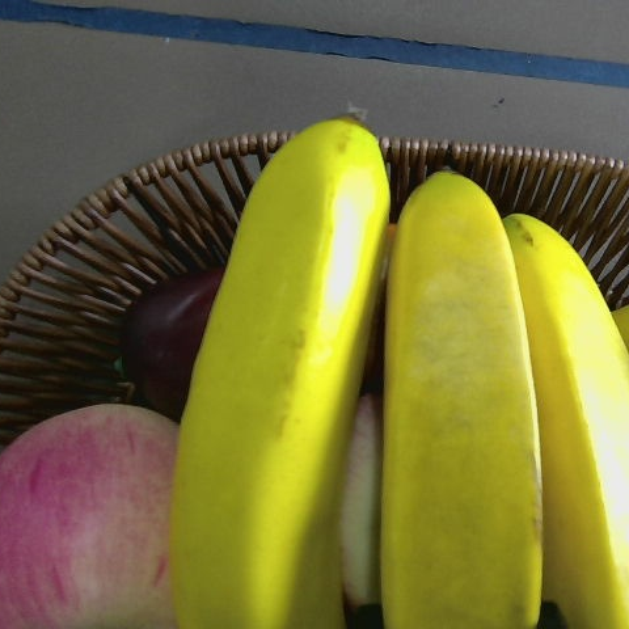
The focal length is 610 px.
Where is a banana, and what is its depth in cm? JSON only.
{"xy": [266, 419], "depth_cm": 13.8}
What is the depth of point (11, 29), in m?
0.244
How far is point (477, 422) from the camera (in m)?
0.133
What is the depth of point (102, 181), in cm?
24.4
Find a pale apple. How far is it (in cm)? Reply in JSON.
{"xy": [75, 498], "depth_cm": 15.7}
